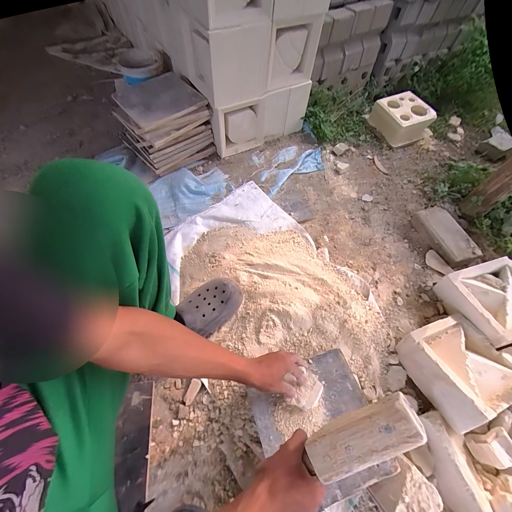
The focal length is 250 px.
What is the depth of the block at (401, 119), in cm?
118.8
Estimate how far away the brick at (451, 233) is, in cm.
83.9
